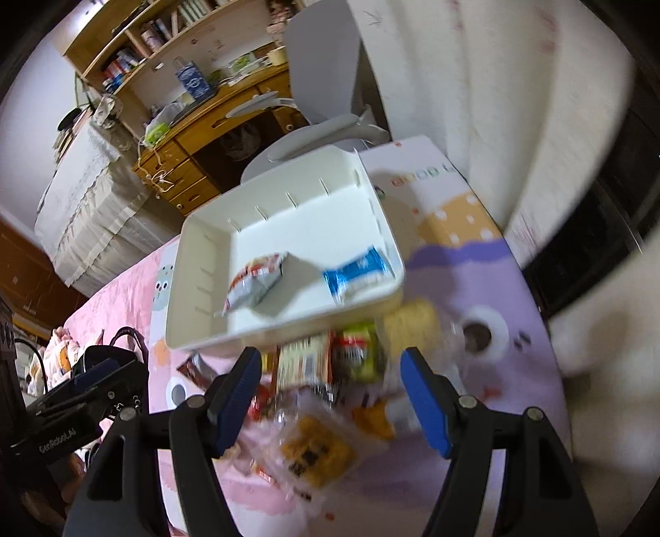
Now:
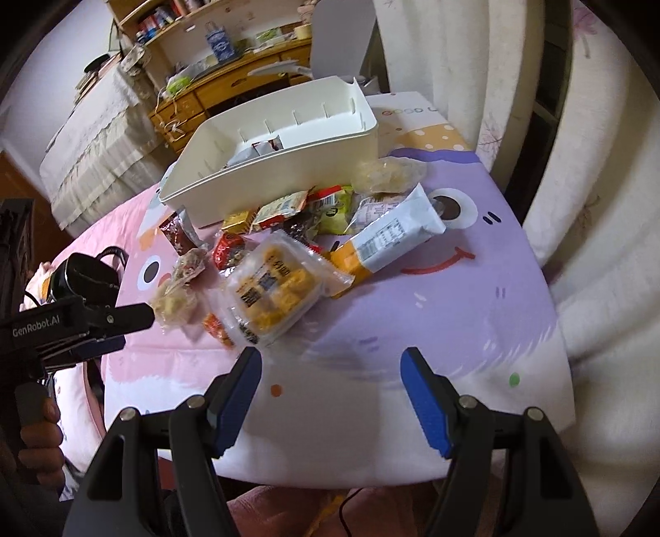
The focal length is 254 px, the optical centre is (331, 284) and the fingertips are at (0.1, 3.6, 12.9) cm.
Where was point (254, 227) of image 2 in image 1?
[281, 389]
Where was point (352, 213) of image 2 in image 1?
[380, 367]
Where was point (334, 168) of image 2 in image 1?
[355, 316]
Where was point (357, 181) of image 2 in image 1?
[382, 330]
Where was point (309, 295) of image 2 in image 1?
[352, 466]
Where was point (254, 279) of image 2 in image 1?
[296, 451]
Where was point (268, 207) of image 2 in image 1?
[289, 360]
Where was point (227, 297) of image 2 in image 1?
[271, 455]
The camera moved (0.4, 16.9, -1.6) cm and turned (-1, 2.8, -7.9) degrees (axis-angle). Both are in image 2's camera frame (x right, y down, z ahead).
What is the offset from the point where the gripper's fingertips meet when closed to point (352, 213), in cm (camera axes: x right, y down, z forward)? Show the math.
Match in image 1: (380, 367)
Lens distortion: small
With the camera's turn undone = (380, 367) rotated by (1, -2.8, 7.9) degrees = (356, 367)
Shift in y = 367 - 213 = 154 px
Pixels from centre = 367 - 284 = 83 px
Depth = (focal length · move down - pixels from centre · move ahead) / shift = (254 · 16.9 - 83 · (-1.6)) / 154 = (4292.6 - (-132.8)) / 154 = 4425.4 / 154 = 28.7 cm
Right of the camera ≈ 2.5 cm
Down from the camera ≈ -8.2 cm
Offset = (right, down, depth) - fingertips = (2.5, -8.2, 28.7) - (0.1, 3.6, 12.9) = (2.4, -11.8, 15.8) cm
Would closing now pinch that exact spot? no
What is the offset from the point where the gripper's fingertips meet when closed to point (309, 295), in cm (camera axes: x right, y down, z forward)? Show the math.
Match in image 1: (352, 466)
Lens distortion: too large to triangulate
Depth by eye ≈ 22.8 cm
Right of the camera = (x - centre x) · depth / focal length = (309 - 331) · 22.8 / 254 = -2.0 cm
Down from the camera = (y - centre y) · depth / focal length = (295 - 284) · 22.8 / 254 = 1.0 cm
Offset = (right, down, depth) - fingertips = (-2.0, 1.0, 22.8) - (0.1, 3.6, 12.9) = (-2.1, -2.6, 9.9) cm
Would closing now pinch that exact spot? no
